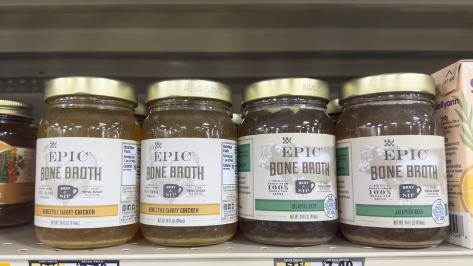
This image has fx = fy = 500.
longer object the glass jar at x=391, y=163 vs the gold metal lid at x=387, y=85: the glass jar
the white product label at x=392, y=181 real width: 3 inches
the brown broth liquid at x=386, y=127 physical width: 3 inches
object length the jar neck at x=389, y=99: 3 inches
